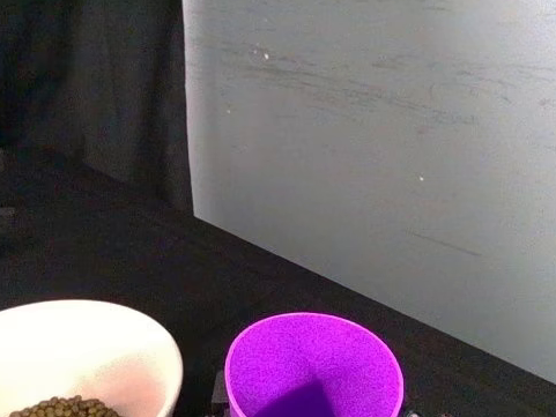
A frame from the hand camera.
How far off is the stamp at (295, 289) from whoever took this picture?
I don't see a stamp.
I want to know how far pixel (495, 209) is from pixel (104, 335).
Around 556 millimetres.
